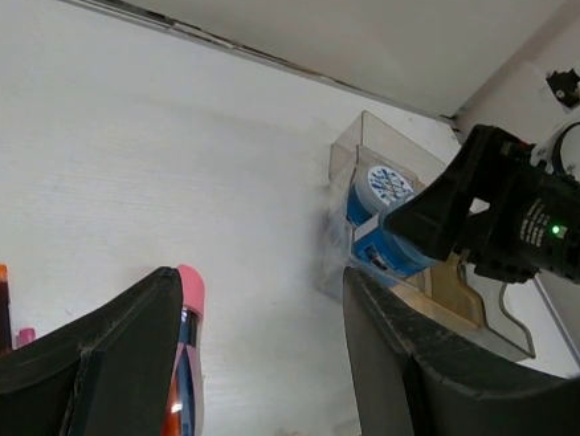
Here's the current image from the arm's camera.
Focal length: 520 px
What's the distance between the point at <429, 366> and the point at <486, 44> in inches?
33.2 inches

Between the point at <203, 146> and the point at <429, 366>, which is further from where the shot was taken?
the point at <203, 146>

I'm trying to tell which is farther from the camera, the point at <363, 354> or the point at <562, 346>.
the point at <562, 346>

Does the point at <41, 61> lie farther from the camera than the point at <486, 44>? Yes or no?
no

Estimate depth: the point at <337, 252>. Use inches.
18.9 inches

